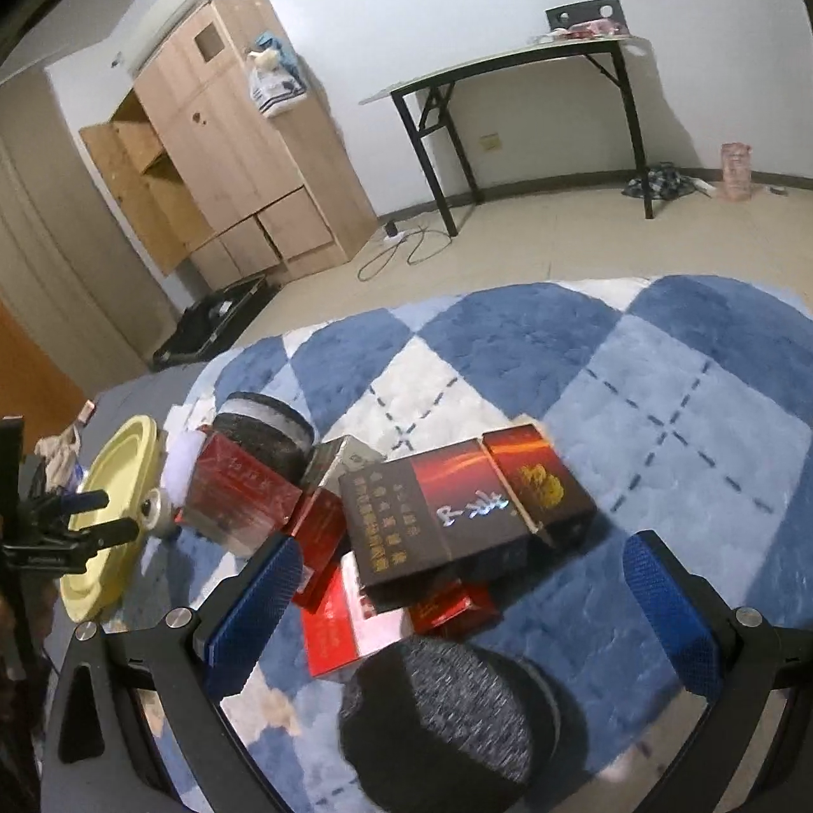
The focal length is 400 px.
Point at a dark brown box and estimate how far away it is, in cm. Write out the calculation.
Pixel: (433, 519)
Edge pixels: (352, 547), (509, 499)
Apparent span = √((509 - 352)² + (547 - 499)²) = 164 px
Physical span ≈ 6.2 cm
Depth = focal length · physical span / apparent span = 400 · 6.2 / 164 = 15.1 cm
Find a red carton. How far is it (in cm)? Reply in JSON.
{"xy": [462, 608], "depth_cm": 14.2}
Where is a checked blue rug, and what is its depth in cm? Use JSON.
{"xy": [710, 415], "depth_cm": 17.1}
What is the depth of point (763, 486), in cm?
14.0
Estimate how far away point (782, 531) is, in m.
0.125
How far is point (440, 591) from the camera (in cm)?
14.1
